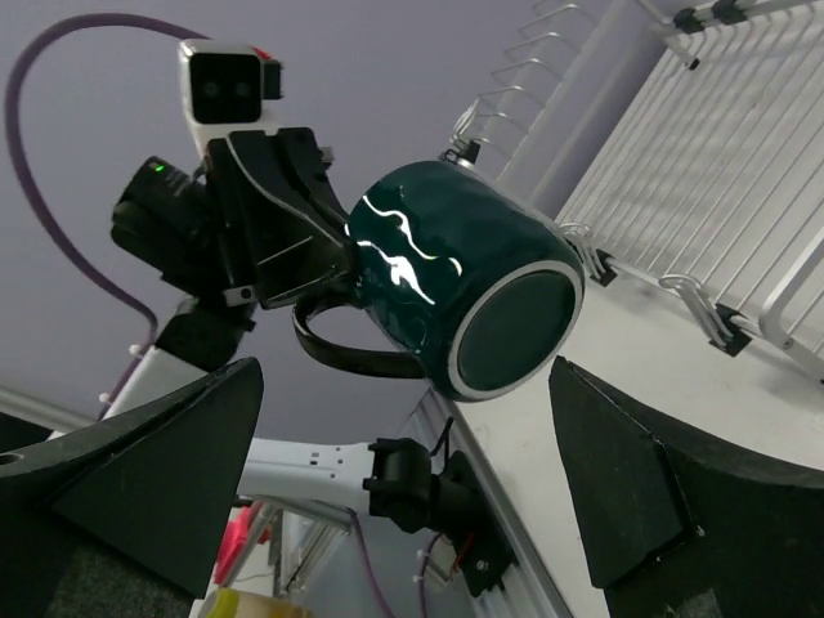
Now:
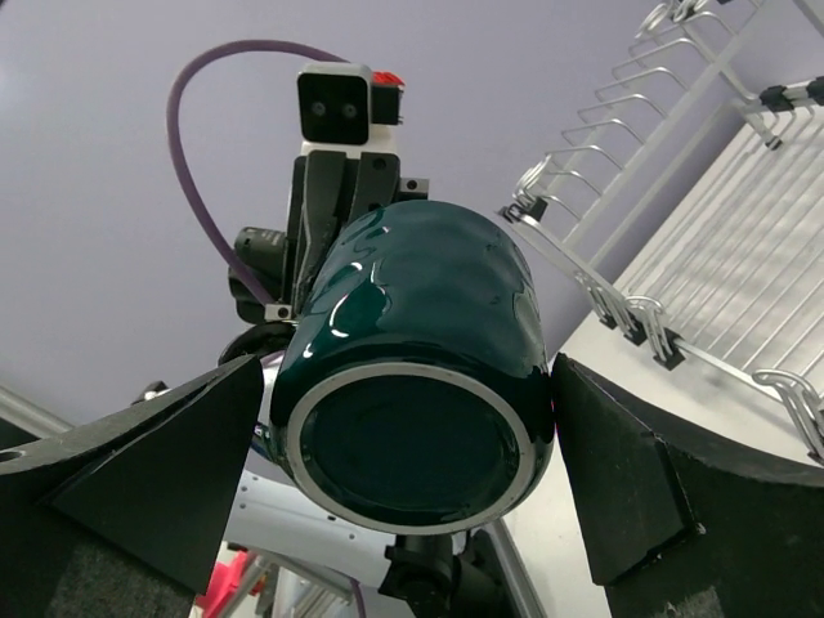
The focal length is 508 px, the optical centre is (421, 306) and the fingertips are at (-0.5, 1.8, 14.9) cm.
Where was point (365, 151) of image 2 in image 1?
[278, 127]
